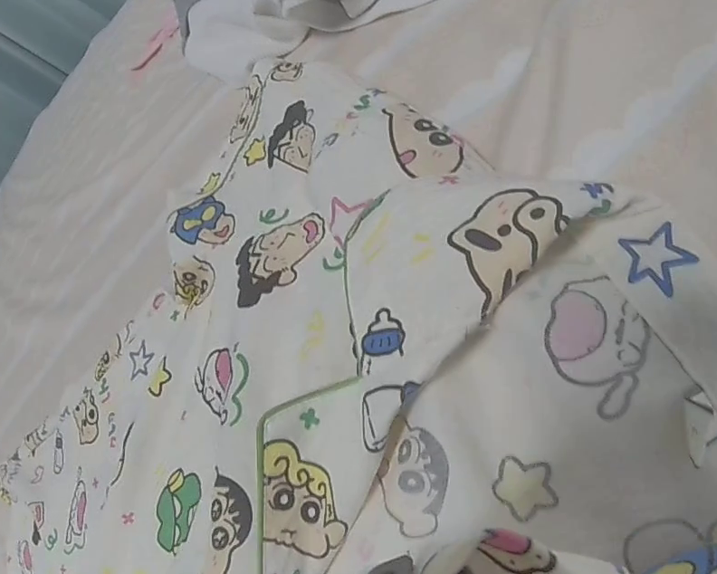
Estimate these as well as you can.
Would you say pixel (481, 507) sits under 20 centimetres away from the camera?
Yes
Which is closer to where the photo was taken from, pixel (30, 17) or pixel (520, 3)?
Pixel (520, 3)
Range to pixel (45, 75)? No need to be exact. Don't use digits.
One hundred twenty-two centimetres
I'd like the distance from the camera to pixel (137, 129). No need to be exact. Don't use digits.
Fifty centimetres
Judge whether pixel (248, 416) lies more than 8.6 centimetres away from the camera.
Yes
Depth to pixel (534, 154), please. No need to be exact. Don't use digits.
Nineteen centimetres
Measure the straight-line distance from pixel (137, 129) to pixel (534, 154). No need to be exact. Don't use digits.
Forty-seven centimetres
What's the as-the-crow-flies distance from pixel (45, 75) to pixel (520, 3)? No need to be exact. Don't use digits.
One hundred fifty-one centimetres
